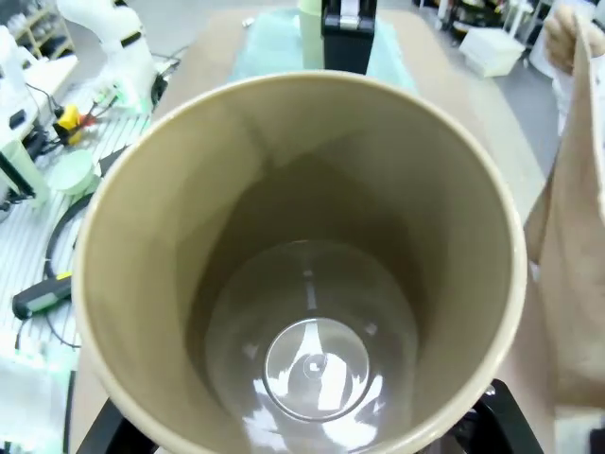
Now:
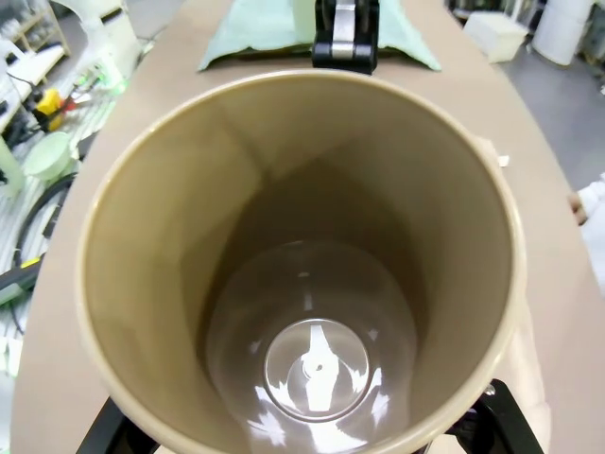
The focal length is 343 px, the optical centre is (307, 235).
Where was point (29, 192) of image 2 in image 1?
[54, 205]
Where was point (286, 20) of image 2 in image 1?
[296, 61]
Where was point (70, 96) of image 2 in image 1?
[90, 112]
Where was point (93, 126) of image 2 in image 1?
[112, 144]
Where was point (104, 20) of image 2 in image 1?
[124, 43]
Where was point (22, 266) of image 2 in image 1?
[57, 277]
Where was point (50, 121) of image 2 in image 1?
[71, 136]
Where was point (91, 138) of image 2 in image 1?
[111, 157]
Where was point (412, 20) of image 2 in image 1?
[409, 64]
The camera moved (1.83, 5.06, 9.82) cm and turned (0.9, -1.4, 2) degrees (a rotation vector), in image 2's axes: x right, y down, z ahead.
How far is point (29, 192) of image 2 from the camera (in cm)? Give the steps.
Same point in image 1: (54, 205)
Lens distortion: too large to triangulate
Estimated depth: about 54.8 cm
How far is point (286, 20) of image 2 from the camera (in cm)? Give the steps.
Same point in image 1: (296, 61)
Lens distortion: too large to triangulate
Estimated depth: about 51.2 cm
